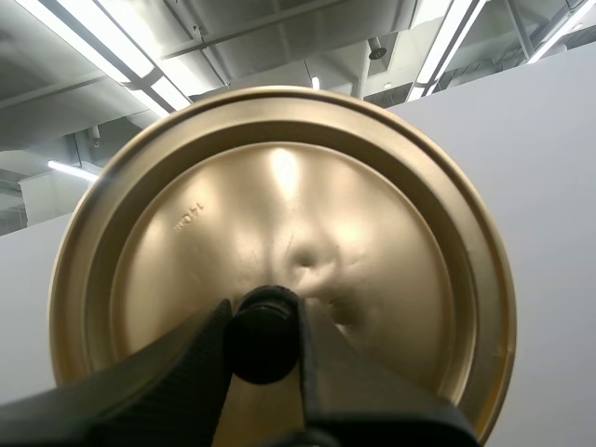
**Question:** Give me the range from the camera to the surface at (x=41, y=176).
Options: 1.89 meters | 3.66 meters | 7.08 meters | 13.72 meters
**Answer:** 3.66 meters

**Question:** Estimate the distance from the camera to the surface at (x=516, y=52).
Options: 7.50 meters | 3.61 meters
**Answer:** 3.61 meters

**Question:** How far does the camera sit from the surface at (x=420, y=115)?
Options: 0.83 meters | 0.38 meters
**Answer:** 0.38 meters

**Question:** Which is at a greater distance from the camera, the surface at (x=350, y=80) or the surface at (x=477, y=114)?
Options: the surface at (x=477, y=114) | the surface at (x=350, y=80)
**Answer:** the surface at (x=350, y=80)

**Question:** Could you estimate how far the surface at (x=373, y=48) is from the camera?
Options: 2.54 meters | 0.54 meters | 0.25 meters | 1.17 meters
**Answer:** 2.54 meters

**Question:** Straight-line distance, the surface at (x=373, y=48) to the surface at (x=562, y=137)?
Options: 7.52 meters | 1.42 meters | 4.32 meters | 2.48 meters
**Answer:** 2.48 meters

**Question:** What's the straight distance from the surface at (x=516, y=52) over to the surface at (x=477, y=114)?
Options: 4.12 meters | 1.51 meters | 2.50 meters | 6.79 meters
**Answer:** 4.12 meters

